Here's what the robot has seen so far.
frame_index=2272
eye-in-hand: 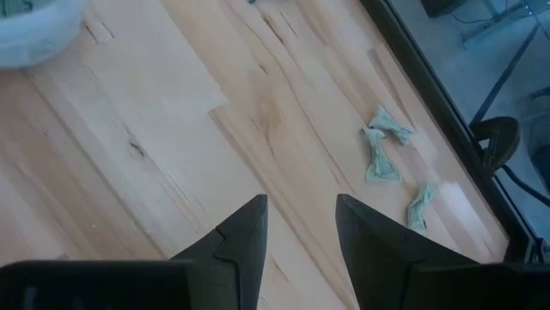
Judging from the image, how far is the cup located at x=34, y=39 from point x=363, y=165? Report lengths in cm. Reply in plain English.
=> 23.8 centimeters or so.
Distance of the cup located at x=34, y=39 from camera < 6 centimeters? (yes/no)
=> No
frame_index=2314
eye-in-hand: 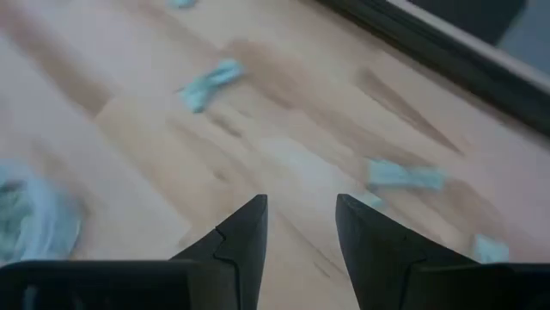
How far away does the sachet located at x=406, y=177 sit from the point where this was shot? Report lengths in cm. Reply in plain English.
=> The camera is 20.4 centimeters from the sachet located at x=406, y=177.
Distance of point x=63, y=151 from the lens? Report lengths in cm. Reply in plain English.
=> Approximately 26.2 centimeters.
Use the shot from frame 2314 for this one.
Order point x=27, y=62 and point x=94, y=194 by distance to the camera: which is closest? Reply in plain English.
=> Point x=94, y=194 is nearer.
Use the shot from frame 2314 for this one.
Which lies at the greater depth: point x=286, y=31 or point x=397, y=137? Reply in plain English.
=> Point x=286, y=31 sits farther back.
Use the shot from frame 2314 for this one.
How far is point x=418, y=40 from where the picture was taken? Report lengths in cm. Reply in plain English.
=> 22.2 centimeters or so.
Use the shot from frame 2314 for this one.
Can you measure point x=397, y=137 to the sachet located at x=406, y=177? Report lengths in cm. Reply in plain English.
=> I'd say 3.6 centimeters.
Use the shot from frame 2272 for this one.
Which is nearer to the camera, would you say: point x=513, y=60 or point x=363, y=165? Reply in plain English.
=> Point x=363, y=165, by the look of it.
